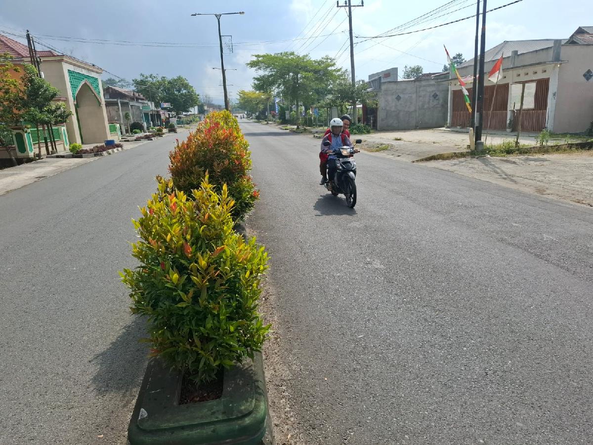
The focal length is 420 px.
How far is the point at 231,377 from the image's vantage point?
2.50 m

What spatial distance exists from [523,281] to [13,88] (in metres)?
25.3

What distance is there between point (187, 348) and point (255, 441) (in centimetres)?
62

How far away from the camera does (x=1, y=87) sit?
62.4ft

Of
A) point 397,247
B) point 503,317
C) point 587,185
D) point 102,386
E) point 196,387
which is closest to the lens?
point 196,387

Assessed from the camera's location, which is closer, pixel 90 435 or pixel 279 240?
pixel 90 435

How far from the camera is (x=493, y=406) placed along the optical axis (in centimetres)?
261

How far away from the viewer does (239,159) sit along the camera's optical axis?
581 cm

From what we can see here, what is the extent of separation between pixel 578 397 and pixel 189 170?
15.1ft

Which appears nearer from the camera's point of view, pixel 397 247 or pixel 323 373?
pixel 323 373

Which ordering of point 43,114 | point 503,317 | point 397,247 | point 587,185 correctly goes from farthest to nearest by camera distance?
1. point 43,114
2. point 587,185
3. point 397,247
4. point 503,317

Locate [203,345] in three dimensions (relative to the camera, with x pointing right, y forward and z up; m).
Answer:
(-0.54, 2.44, -0.71)

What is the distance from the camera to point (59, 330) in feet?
12.4

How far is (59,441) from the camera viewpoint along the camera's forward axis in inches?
97.0

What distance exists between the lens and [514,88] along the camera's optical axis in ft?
76.7

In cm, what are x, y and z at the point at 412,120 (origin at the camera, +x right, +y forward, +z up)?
(966, 3512, 850)

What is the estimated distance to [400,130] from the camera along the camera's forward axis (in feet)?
114

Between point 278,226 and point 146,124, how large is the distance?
59060mm

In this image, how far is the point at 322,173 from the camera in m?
9.11

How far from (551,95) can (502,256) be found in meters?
20.7

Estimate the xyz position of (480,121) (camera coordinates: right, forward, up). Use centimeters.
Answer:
(666, 1530, 365)

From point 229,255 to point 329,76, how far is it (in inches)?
1705

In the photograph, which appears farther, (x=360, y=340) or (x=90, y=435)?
(x=360, y=340)
